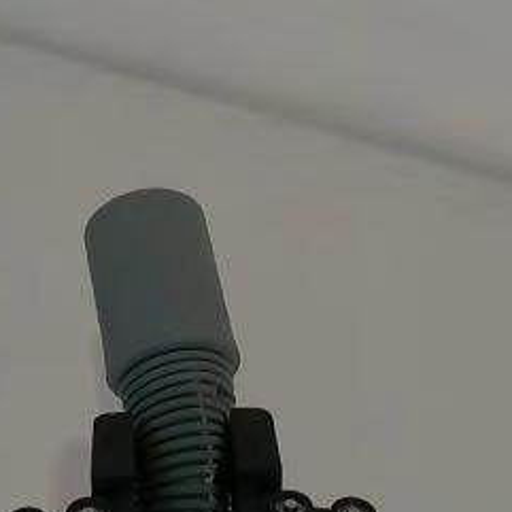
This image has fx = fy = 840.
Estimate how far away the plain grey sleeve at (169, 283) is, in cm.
19.5
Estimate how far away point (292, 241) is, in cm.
36.5
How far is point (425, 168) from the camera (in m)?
0.401
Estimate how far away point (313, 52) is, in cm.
42.7
